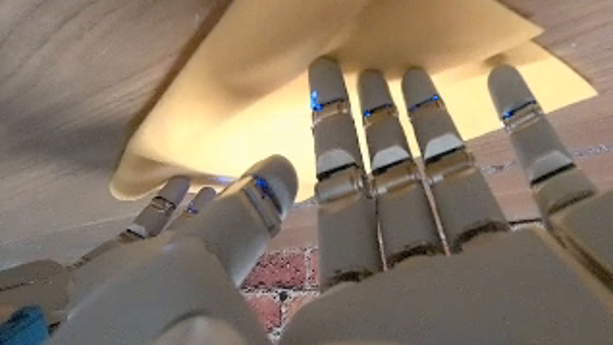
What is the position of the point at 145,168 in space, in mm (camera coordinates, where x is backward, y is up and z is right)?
(-269, 3, -94)

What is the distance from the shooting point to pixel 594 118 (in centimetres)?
21.6

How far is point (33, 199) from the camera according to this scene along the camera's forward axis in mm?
342

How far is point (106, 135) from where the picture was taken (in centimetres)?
23.0

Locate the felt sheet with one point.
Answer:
[326,24]

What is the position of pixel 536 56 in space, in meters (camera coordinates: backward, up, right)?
(-0.156, 0.041, 0.090)

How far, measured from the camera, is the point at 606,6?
0.131 m

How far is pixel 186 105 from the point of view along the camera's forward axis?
19.2 centimetres

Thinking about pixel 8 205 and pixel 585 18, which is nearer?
pixel 585 18

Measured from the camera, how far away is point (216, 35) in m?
0.146

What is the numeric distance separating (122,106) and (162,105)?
2.0 cm

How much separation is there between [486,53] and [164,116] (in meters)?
0.142

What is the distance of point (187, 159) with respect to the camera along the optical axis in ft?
0.831

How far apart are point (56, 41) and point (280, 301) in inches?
24.94

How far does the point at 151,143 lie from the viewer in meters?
0.231

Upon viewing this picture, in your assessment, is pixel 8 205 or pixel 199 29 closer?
pixel 199 29

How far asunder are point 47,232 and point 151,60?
1.203ft

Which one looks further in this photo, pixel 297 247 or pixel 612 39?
pixel 297 247
